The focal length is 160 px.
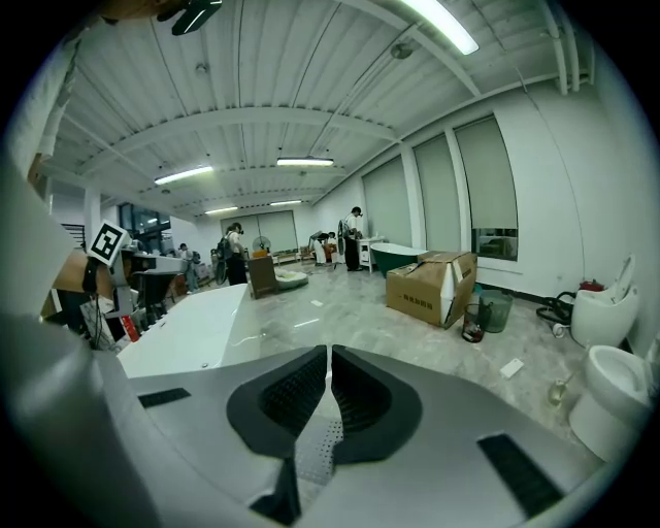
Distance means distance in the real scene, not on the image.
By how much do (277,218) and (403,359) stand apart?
6.121 metres

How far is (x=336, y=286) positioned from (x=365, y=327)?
5.118 ft

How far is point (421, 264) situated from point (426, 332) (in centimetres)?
65.4

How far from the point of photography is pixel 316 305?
224.3 cm

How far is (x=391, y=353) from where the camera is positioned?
3.666 feet

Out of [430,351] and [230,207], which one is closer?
[430,351]

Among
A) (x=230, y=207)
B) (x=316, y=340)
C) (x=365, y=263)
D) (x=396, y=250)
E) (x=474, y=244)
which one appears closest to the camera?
(x=316, y=340)

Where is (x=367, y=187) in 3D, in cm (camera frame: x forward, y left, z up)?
(401.2, -103.5, 229.6)

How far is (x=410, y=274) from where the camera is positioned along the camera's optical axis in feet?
4.941

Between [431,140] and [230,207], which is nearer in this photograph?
[431,140]

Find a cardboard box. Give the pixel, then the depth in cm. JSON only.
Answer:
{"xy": [433, 287], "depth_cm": 124.4}

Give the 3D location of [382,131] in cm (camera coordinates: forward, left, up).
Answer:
(224.5, -94.6, 253.6)

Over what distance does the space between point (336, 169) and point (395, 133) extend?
194.8cm

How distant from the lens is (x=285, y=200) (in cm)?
529.9

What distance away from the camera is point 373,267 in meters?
4.071

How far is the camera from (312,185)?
510.8cm

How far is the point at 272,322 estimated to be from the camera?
6.135 ft

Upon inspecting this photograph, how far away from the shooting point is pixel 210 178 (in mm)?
2964
